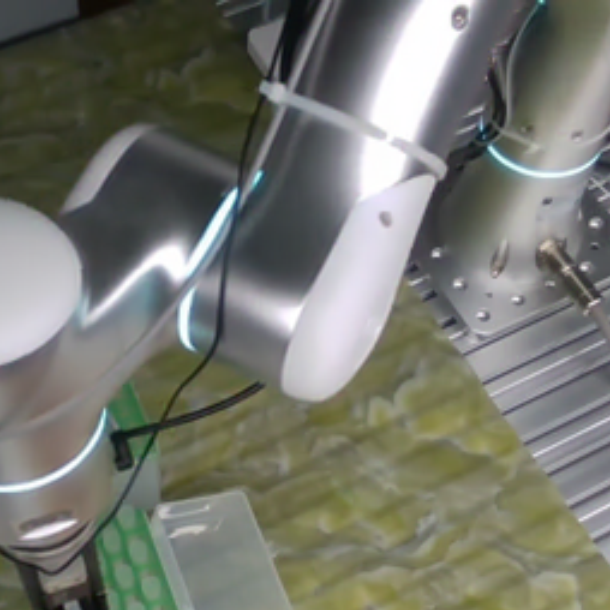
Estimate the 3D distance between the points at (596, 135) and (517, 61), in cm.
11.1
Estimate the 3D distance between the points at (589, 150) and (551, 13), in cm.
16.8
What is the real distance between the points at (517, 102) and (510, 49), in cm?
4.9
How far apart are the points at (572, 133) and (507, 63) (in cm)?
8.8
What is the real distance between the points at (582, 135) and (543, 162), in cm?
4.4
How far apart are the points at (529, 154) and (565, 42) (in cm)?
13.1
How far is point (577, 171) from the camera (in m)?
1.084
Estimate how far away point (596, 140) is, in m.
1.056
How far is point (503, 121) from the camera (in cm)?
105.1
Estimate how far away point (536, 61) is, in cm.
98.1
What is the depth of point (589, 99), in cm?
99.1
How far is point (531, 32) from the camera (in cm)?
98.7
